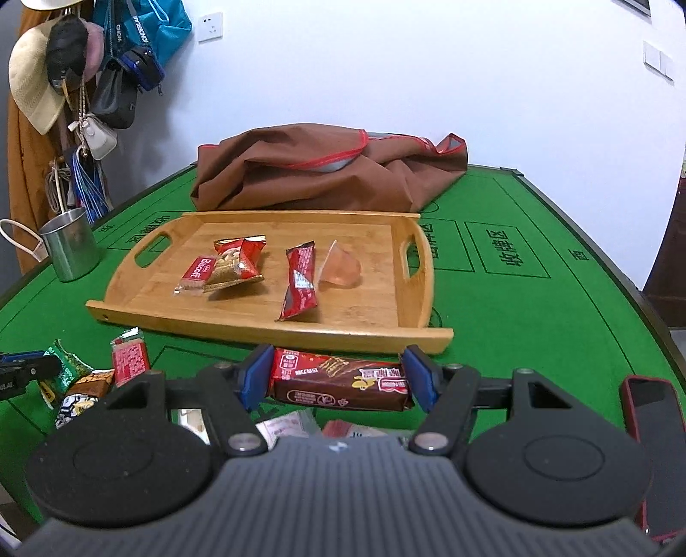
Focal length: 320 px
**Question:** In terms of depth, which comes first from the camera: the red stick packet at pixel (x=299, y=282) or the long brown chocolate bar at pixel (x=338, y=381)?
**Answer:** The long brown chocolate bar

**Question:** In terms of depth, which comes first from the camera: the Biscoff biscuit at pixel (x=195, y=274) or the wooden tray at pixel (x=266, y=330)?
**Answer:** The wooden tray

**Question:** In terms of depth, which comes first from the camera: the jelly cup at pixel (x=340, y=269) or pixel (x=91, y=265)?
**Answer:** The jelly cup at pixel (x=340, y=269)

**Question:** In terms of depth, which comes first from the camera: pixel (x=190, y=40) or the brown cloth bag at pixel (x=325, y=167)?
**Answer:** The brown cloth bag at pixel (x=325, y=167)

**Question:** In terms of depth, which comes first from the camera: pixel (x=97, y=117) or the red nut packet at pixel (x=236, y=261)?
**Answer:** The red nut packet at pixel (x=236, y=261)

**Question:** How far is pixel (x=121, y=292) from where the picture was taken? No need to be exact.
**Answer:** 31cm

